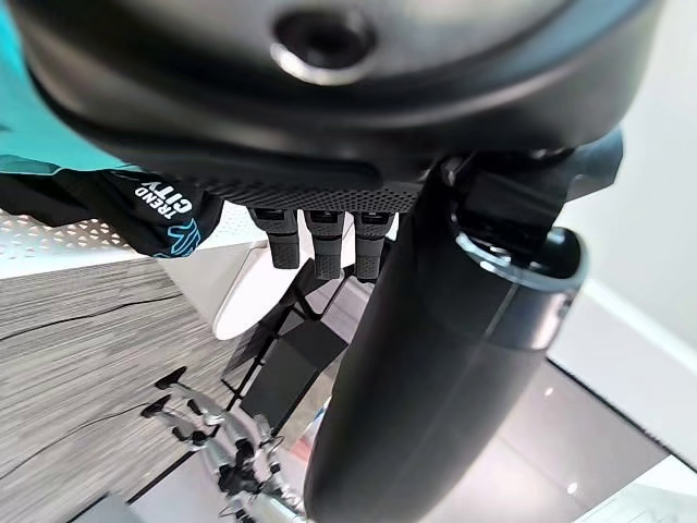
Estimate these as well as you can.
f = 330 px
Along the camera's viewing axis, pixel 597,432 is 167.1 cm out.
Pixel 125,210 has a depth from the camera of 31.1 cm.
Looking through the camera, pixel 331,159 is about 6.3 cm away.
